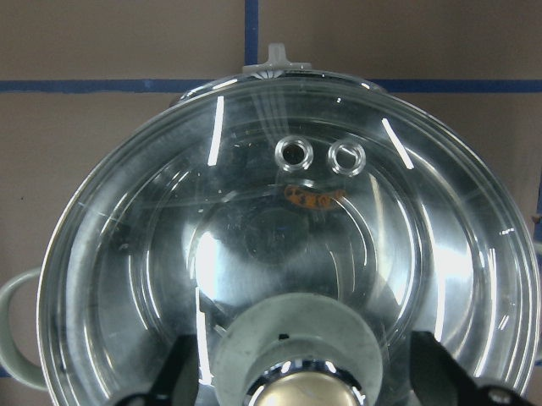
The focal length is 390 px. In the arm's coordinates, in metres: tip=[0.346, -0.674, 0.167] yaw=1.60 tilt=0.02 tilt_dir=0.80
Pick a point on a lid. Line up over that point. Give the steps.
Lid: at (294, 217)
Spot straight below the gripper: (302, 347)
Error right in the picture ≈ 0.002 m
Error up in the picture ≈ 0.041 m
Picture right, in the arm's axes = (cos(yaw), sin(yaw)) = (cos(1.60), sin(1.60)) = (-0.029, 1.000)
Picture up, in the arm's axes = (-sin(yaw), cos(yaw)) = (-1.000, -0.029)
Move = error right * picture right + error up * picture up = 0.002 * (-0.029, 1.000) + 0.041 * (-1.000, -0.029) = (-0.041, 0.001) m
Goal = tip + move = (0.346, -0.674) + (-0.041, 0.001) = (0.305, -0.673) m
Length of the move = sqrt((-0.041)^2 + 0.001^2) = 0.041 m
Lined up to begin with (within 0.02 m)? 0.041 >= 0.02, so no
